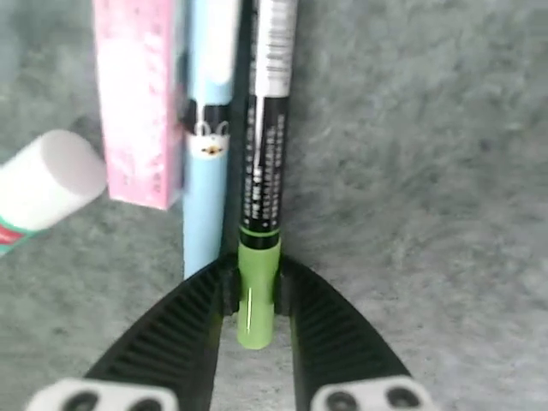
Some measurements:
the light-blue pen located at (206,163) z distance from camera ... 3.7 inches
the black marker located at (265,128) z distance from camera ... 3.3 inches
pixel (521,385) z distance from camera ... 5.0 inches
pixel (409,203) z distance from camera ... 4.0 inches
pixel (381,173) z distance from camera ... 3.9 inches
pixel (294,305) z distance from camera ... 4.1 inches
